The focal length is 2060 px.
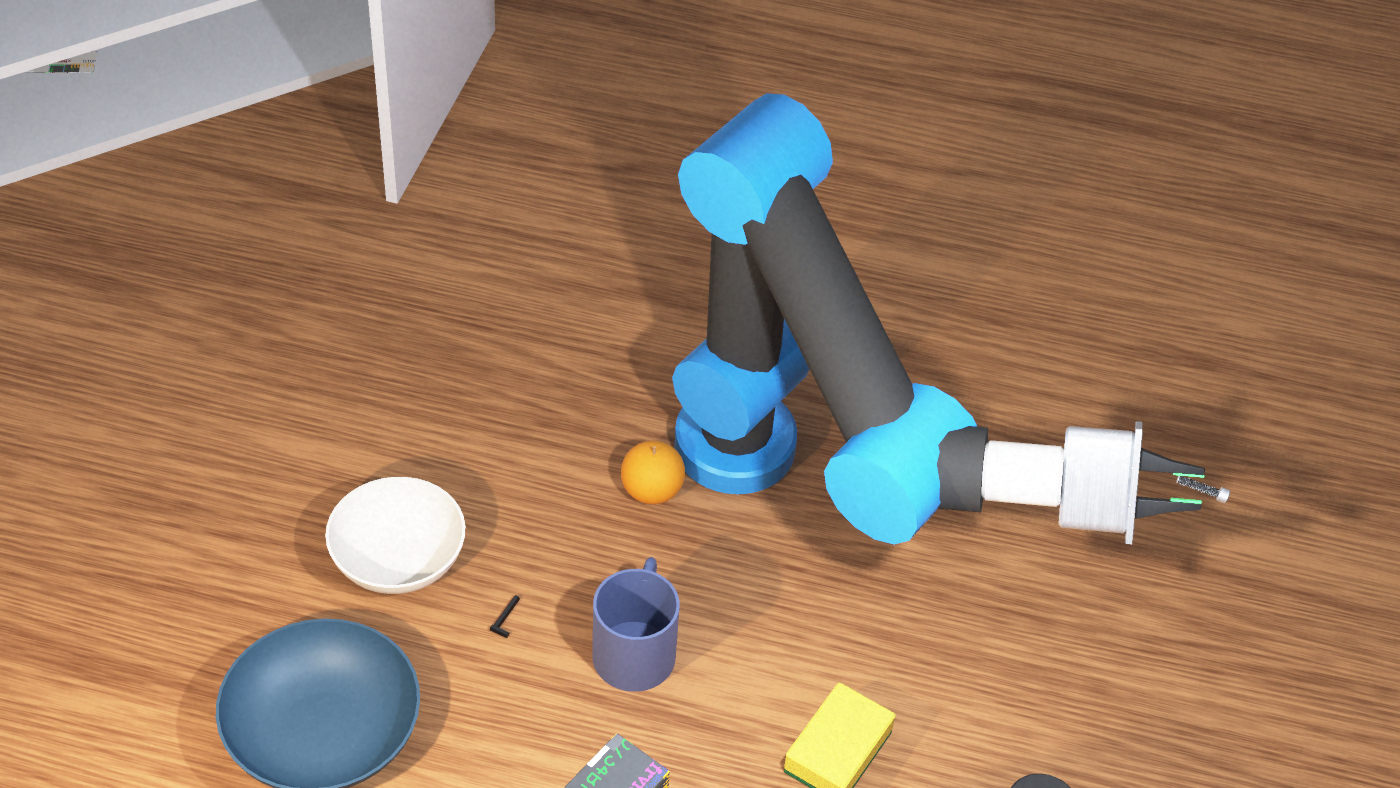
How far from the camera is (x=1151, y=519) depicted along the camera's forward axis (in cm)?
215.7

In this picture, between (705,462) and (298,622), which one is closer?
(298,622)

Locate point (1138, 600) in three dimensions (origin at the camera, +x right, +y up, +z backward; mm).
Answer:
(445, -209, -2088)

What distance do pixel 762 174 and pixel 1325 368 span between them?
2.698ft

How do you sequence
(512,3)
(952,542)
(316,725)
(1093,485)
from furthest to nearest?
(512,3)
(952,542)
(316,725)
(1093,485)

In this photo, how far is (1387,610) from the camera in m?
2.10

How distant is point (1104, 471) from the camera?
1.77 m

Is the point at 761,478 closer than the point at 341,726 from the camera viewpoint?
No

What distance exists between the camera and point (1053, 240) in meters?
2.42

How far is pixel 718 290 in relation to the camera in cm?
197.8

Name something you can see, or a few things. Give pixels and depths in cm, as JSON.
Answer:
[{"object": "bowl", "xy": [318, 705], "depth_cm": 195.4}, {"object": "sponge", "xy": [839, 740], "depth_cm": 192.4}]

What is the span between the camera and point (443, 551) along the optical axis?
207.0 centimetres

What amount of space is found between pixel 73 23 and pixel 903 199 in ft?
3.21

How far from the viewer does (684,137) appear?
2509 mm

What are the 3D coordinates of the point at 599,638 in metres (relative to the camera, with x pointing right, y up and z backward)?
(-0.095, -0.232, -1.950)

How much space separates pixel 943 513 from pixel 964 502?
370mm

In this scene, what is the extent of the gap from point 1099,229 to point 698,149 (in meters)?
0.76

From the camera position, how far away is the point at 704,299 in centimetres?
233.2
